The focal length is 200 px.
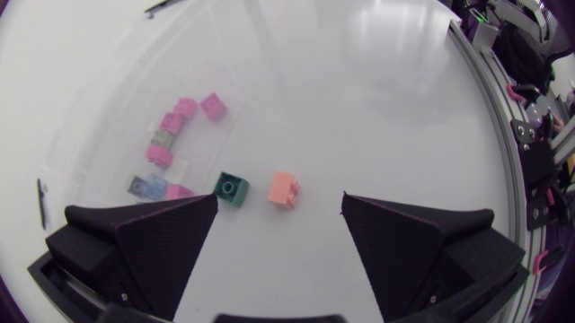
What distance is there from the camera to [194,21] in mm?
554

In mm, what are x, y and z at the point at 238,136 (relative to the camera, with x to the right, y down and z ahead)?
(-56, -13, 275)

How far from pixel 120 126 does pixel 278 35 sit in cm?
41.7

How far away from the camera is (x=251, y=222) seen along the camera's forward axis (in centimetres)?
21.7

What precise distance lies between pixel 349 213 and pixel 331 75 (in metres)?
0.243

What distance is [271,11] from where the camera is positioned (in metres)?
0.444

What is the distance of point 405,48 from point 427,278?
379 millimetres

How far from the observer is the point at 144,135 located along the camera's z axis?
0.334m

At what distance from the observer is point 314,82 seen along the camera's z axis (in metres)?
0.290

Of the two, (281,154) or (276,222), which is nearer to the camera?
(276,222)

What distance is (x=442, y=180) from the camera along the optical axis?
0.182m

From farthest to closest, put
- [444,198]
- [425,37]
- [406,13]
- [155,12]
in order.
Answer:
1. [406,13]
2. [425,37]
3. [155,12]
4. [444,198]

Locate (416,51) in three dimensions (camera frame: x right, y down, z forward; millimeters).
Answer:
(250, -173, 280)

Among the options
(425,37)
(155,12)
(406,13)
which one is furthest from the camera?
(406,13)

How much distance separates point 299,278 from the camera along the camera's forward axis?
0.583 feet

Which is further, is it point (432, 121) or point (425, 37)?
point (425, 37)

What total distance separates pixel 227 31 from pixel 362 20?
1.044 ft

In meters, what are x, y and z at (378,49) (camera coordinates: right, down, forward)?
(0.174, -0.169, 0.297)

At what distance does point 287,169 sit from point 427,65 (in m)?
0.296

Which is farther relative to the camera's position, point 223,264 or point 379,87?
point 379,87

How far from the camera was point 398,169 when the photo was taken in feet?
0.669

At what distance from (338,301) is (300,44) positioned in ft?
1.290

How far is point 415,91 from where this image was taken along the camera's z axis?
243mm
